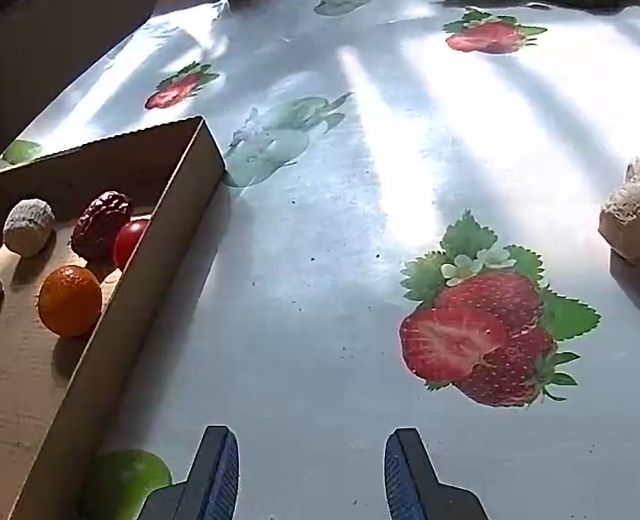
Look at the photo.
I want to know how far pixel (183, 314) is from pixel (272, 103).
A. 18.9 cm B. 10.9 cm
A.
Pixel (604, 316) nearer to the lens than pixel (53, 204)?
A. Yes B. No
A.
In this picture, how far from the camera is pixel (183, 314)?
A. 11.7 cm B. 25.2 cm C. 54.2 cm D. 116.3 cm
B.
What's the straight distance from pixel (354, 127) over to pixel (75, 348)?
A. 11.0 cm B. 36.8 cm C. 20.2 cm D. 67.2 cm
C.
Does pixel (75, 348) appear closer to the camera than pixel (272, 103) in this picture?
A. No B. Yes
B.
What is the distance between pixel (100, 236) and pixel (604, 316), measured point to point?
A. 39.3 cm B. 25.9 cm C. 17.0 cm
B.
